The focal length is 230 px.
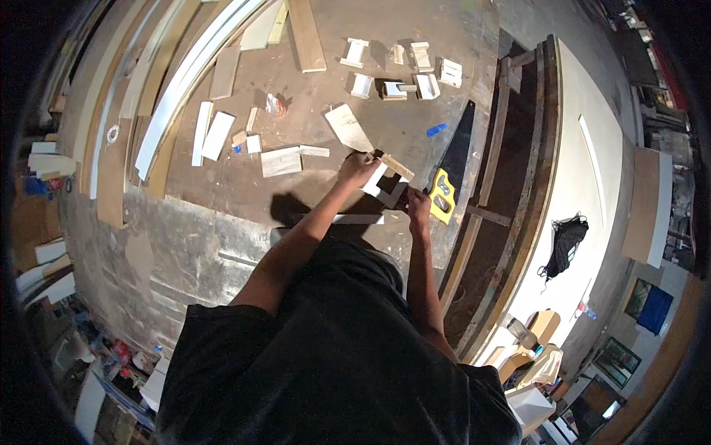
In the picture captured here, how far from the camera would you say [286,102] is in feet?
1.780

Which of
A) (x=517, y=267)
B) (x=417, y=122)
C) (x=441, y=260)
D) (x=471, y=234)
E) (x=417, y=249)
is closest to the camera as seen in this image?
(x=417, y=249)

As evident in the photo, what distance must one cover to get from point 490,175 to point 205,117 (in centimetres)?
142.4

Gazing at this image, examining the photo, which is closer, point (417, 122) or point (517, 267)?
point (417, 122)

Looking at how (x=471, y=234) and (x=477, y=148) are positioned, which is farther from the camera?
(x=471, y=234)

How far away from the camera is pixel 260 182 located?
572 mm

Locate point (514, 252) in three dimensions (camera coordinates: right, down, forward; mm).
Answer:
(725, 144, 893)

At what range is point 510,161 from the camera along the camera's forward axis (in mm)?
1468

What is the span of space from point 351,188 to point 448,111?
15.98 inches

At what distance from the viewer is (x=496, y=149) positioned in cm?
116.1

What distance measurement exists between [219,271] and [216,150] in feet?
3.496

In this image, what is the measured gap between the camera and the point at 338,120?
56.2 centimetres

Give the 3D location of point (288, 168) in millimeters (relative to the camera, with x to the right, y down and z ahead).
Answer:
(-188, -139, 566)

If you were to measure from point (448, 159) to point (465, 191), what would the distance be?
11.4cm

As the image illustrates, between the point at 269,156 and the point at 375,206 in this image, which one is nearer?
the point at 269,156

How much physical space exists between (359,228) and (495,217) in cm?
88.2

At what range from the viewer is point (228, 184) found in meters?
0.561

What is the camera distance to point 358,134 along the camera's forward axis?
57.7 cm

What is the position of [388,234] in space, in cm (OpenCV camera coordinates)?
(8.1, 3.8, 65.8)

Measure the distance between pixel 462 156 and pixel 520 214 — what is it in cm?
55.3

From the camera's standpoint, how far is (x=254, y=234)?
50.44 inches

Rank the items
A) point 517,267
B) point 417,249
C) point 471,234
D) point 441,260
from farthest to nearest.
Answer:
point 471,234
point 517,267
point 441,260
point 417,249

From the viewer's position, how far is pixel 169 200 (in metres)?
1.015
